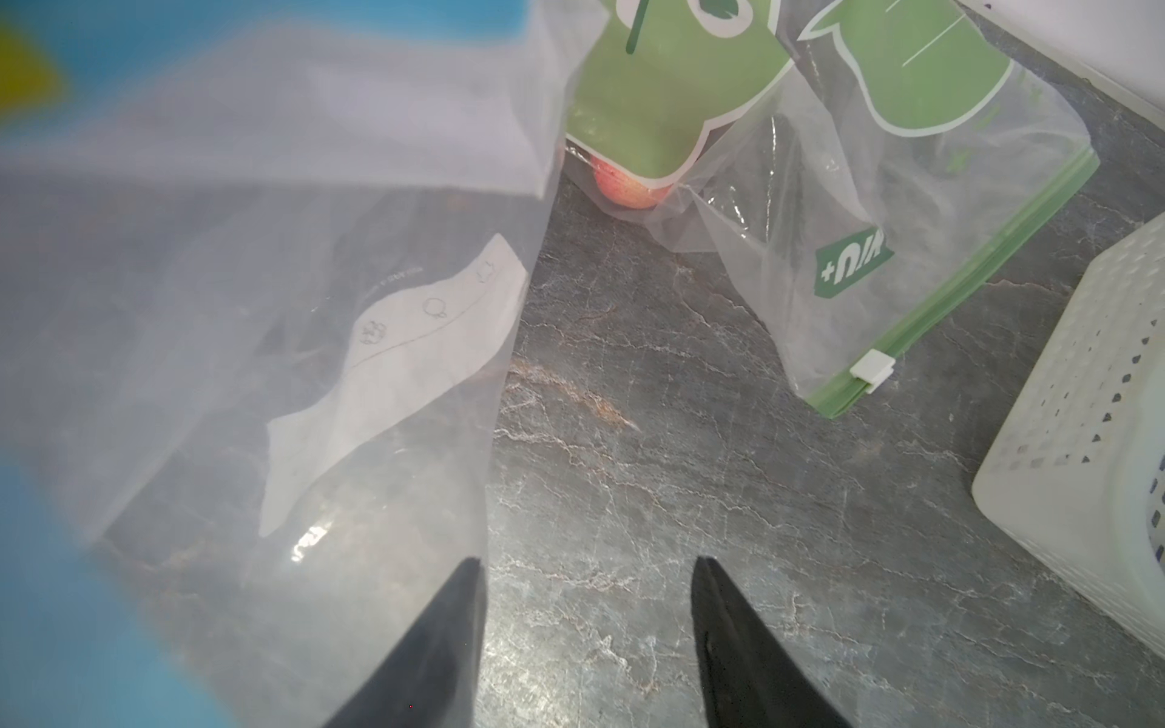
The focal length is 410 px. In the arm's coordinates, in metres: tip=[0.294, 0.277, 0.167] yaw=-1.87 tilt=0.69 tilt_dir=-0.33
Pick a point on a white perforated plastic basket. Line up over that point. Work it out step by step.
White perforated plastic basket: at (1070, 481)
Where the gripper would land: (581, 506)
Offset right in the picture ≈ 0.223 m
Offset up in the picture ≈ 0.019 m
Picture right, in the arm's axes = (cos(yaw), sin(yaw)) = (cos(-1.87), sin(-1.87)) = (-0.295, -0.956)
Picture up, in the arm's axes = (-sin(yaw), cos(yaw)) = (0.956, -0.295)
Move = offset right × picture right + offset up × picture up = 0.223 × (-0.295, -0.956) + 0.019 × (0.956, -0.295) = (-0.048, -0.219) m
Target = tip + move = (0.294, 0.277) + (-0.048, -0.219) = (0.246, 0.058) m
Length of the move = √((-0.048)² + (-0.219)²) = 0.224 m
Lined up already (within 0.02 m)? 0.224 ≥ 0.02, so no
